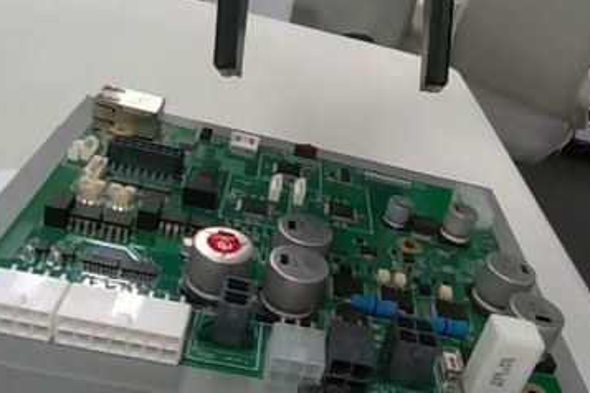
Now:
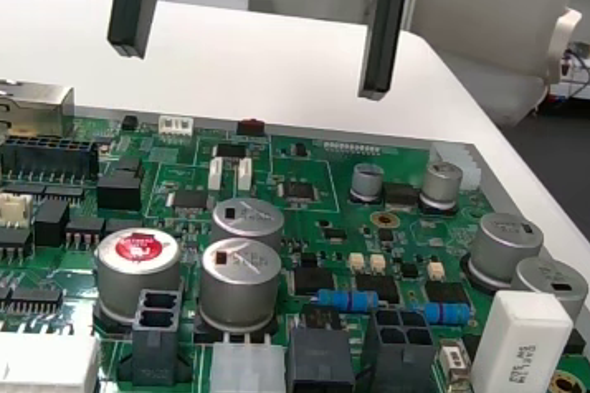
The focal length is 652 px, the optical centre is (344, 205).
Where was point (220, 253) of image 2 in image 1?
[283, 256]
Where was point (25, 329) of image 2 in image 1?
[138, 291]
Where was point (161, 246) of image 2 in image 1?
[239, 244]
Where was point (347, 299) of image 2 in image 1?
[373, 304]
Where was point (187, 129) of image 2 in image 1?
[253, 145]
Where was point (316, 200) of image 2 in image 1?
[355, 221]
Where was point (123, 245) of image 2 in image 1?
[212, 239]
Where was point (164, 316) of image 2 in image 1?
[241, 297]
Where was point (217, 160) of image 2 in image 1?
[277, 177]
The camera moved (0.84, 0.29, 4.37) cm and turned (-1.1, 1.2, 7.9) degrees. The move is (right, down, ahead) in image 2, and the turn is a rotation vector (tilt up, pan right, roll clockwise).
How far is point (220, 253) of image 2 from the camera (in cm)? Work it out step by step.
In image 1: (283, 256)
Lens distortion: small
Corrected for the turn = (283, 256) rotated by (1.1, -1.2, -7.9) degrees = (276, 252)
Parallax in x = 276 - 220 = 56 px
Pixels from centre = 276 - 344 = -68 px
Depth = (focal length * move right - pixels from centre * move ahead) / parallax = (652 * 0.84 - (-68) * 4.37) / 56 = (547.68 - (-297.16)) / 56 = 844.84 / 56 = 15.1 cm
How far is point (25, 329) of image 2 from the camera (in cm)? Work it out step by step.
In image 1: (138, 291)
Lens distortion: small
Corrected for the turn = (138, 291) rotated by (1.1, -1.2, -7.9) degrees = (137, 307)
Parallax in x = 137 - 25 = 112 px
Pixels from centre = 137 - 344 = -207 px
Depth = (focal length * move right - pixels from centre * move ahead) / parallax = (652 * 0.84 - (-207) * 4.37) / 112 = (547.68 - (-904.59)) / 112 = 1452.27 / 112 = 13.0 cm
